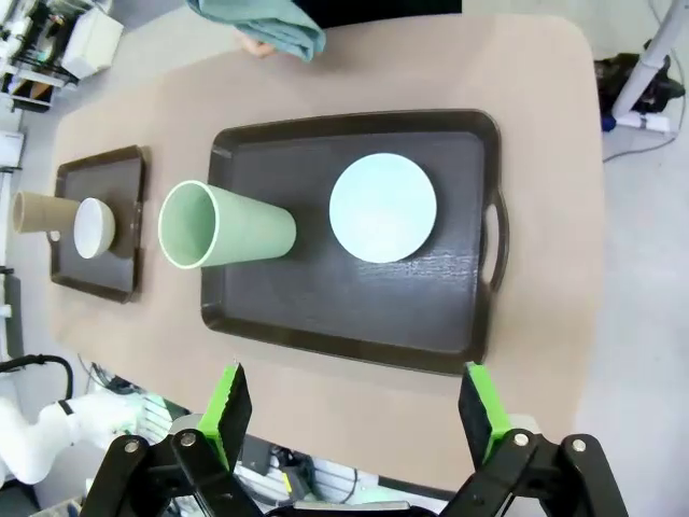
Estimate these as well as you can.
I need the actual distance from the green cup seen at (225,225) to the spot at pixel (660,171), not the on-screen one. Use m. 1.375 metres.
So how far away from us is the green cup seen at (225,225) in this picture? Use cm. 35.2 centimetres.
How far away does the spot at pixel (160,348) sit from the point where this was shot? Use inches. 24.3 inches.
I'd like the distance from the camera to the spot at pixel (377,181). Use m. 0.397 metres.
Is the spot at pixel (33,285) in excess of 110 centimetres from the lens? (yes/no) Yes.
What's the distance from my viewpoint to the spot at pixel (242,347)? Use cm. 54.2 centimetres.
